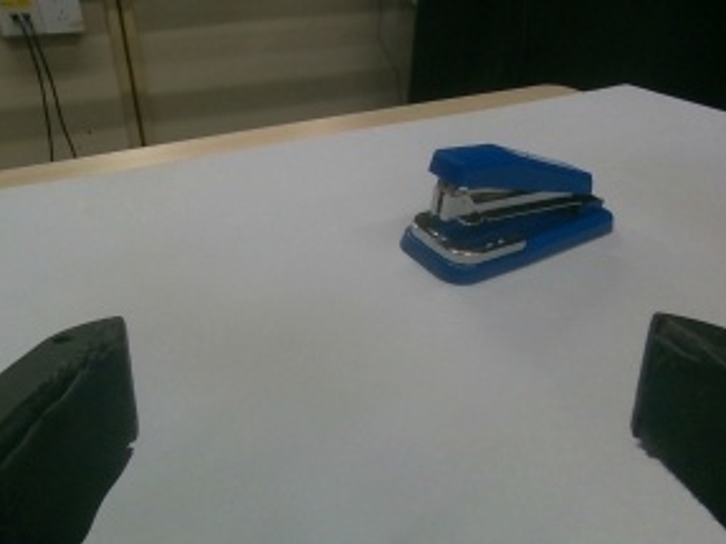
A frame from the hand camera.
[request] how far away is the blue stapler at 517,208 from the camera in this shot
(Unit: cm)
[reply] Roughly 30.7 centimeters
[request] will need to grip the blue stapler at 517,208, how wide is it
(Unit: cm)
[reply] Roughly 7.0 centimeters
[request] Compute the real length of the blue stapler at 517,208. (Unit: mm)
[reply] Roughly 111 millimeters
